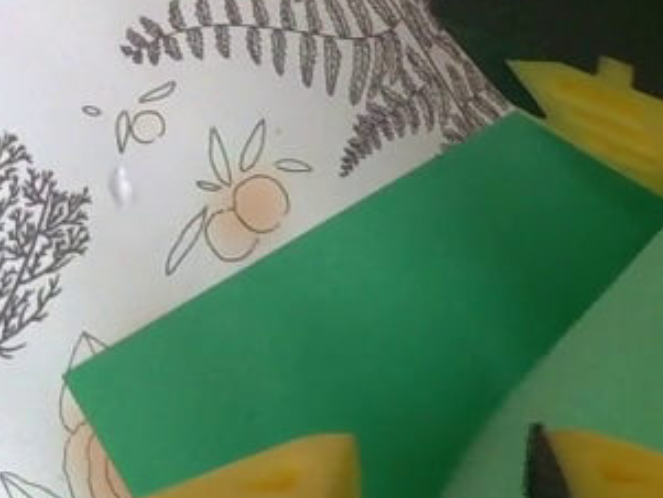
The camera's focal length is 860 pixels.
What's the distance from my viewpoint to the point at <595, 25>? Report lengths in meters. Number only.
0.067
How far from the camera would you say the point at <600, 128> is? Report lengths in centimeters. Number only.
9.3
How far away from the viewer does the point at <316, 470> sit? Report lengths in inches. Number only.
3.3
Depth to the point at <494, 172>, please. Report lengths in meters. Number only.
0.171
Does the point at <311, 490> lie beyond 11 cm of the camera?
No.
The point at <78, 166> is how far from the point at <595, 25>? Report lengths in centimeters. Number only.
11.1
